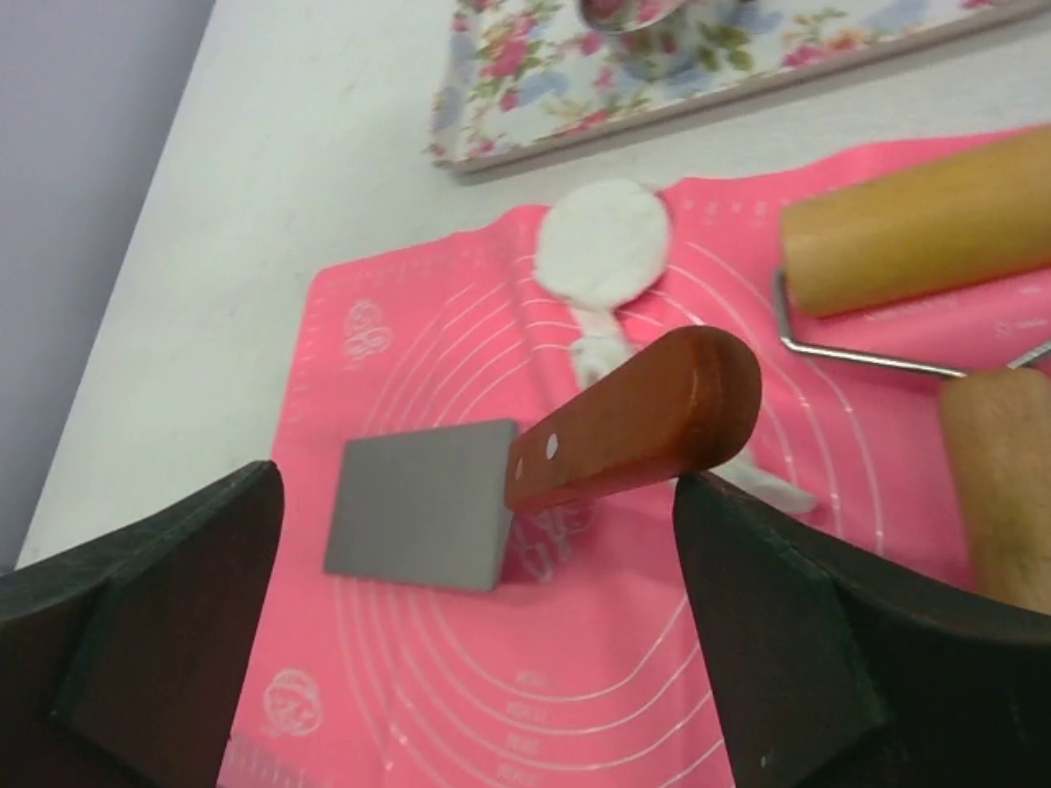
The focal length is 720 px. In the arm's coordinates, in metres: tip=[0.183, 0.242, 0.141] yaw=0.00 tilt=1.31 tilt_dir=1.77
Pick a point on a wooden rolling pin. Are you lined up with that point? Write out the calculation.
Wooden rolling pin: at (1050, 197)
Going straight down, the gripper lands at: (715, 557)
Offset right in the image ≈ 0.116 m
Offset up in the image ≈ 0.082 m
Image right, in the arm's axes = (cos(yaw), sin(yaw)) = (cos(0.00), sin(0.00)) = (1.000, 0.000)
Image up, in the arm's axes = (-sin(yaw), cos(yaw)) = (0.000, 1.000)
Move = offset right × image right + offset up × image up = 0.116 × (1.000, 0.000) + 0.082 × (0.000, 1.000) = (0.116, 0.082) m
New position = tip + move = (0.183, 0.242) + (0.116, 0.082) = (0.299, 0.324) m
Distance to move = √(0.116² + 0.082²) = 0.142 m
Lined up (within 0.02 m)? 0.142 ≥ 0.02, so no
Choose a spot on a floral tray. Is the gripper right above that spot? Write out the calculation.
Floral tray: at (537, 94)
Going straight down, the gripper lands at: (715, 557)
Offset right in the image ≈ -0.068 m
Offset up in the image ≈ 0.251 m
Image right, in the arm's axes = (cos(yaw), sin(yaw)) = (cos(0.00), sin(0.00)) = (1.000, 0.000)
Image up, in the arm's axes = (-sin(yaw), cos(yaw)) = (0.000, 1.000)
Move = offset right × image right + offset up × image up = -0.068 × (1.000, 0.000) + 0.251 × (0.000, 1.000) = (-0.068, 0.251) m
New position = tip + move = (0.183, 0.242) + (-0.068, 0.251) = (0.115, 0.493) m
Distance to move = √((-0.068)² + 0.251²) = 0.260 m
Lined up (within 0.02 m)? 0.260 ≥ 0.02, so no
